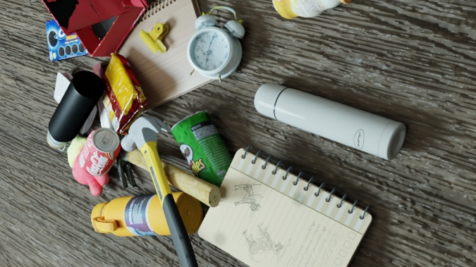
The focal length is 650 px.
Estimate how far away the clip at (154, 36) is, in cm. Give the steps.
Edge pixels: (156, 23), (156, 54)
Physical size across the line of sight ~ 5.4 cm
Size in pixels = 54 - 23 = 31 px
Distance from the camera = focal length * physical size / size in pixels = 650 * 5.4 / 31 = 113.2 cm
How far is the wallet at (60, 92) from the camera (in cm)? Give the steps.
Edge pixels: (56, 74), (92, 125)
Physical size across the line of sight ~ 12.6 cm
Size in pixels = sqrt((92 - 56)**2 + (125 - 74)**2) = 62 px
Distance from the camera = focal length * physical size / size in pixels = 650 * 12.6 / 62 = 132.1 cm
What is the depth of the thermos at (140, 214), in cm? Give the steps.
Edge pixels: (90, 218), (202, 211)
Physical size across the line of sight ~ 20.6 cm
Size in pixels = sqrt((202 - 90)**2 + (218 - 211)**2) = 112 px
Distance from the camera = focal length * physical size / size in pixels = 650 * 20.6 / 112 = 119.6 cm
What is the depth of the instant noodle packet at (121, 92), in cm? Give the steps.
Edge pixels: (123, 56), (117, 133)
Physical size across the line of sight ~ 13.9 cm
Size in pixels = sqrt((123 - 117)**2 + (133 - 56)**2) = 77 px
Distance from the camera = focal length * physical size / size in pixels = 650 * 13.9 / 77 = 117.3 cm
